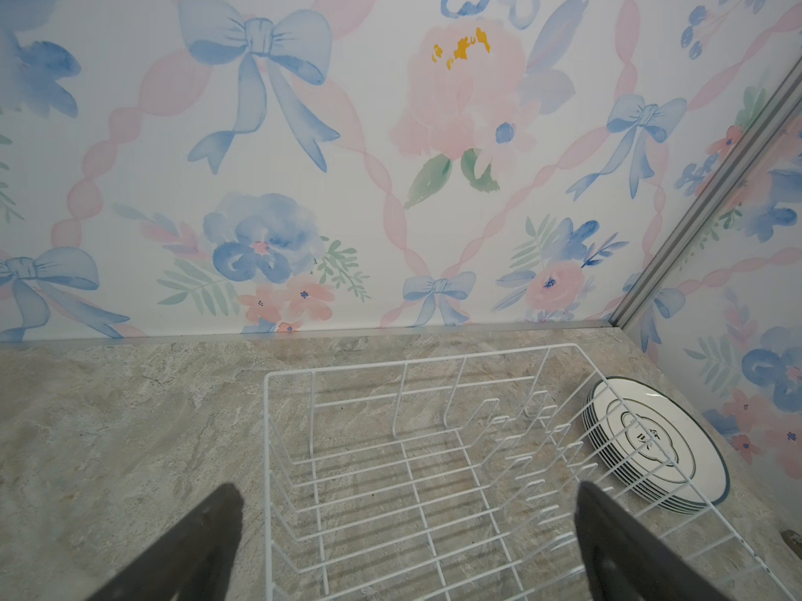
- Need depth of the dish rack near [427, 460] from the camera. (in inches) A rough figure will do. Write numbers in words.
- Eighteen inches
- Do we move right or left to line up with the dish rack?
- Right
